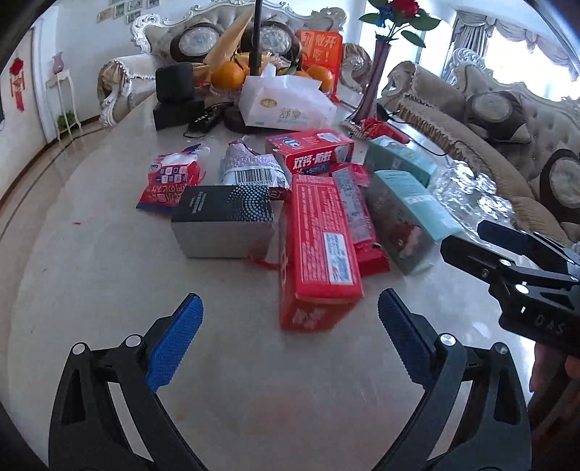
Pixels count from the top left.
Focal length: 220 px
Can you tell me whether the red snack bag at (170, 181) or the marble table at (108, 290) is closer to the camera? the marble table
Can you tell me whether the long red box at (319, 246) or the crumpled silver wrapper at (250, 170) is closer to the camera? the long red box
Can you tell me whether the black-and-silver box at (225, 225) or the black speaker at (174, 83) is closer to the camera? the black-and-silver box
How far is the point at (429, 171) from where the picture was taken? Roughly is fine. about 21 centimeters
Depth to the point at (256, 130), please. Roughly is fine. about 32 centimeters
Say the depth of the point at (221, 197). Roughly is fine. about 15 centimeters
